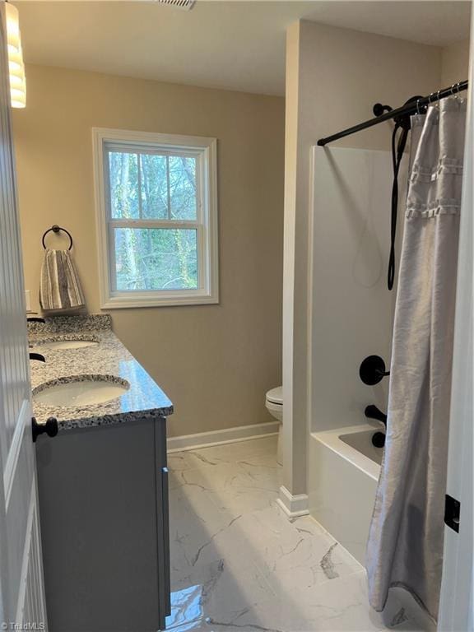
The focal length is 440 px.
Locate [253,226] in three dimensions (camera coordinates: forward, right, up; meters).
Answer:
(3.13, 0.12, 0.64)

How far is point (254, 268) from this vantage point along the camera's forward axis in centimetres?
318

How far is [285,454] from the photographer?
7.87ft

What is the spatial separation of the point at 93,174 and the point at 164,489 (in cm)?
202

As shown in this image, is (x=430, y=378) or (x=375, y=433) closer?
(x=430, y=378)

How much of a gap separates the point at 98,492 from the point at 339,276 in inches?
59.7

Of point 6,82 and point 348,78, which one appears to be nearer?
point 6,82

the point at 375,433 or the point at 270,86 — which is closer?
the point at 375,433

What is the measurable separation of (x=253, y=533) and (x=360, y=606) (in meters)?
0.61

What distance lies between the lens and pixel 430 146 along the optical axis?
152 cm

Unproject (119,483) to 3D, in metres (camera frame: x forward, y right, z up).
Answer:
(1.43, -0.38, -0.55)

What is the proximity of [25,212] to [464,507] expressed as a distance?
8.69ft

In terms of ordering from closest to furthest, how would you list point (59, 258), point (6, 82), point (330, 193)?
point (6, 82)
point (330, 193)
point (59, 258)

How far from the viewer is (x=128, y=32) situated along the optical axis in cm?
219

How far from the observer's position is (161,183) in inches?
117

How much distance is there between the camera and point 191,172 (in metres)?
3.04

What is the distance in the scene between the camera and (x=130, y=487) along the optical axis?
4.73 ft

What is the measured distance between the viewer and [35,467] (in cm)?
122

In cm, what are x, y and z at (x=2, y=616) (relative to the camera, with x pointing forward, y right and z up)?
(58, -31, -40)

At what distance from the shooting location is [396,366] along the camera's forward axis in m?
1.60

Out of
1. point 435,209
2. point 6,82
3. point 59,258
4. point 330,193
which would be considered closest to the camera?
point 6,82

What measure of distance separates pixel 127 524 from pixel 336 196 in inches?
68.4

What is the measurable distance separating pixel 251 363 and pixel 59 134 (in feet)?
6.43
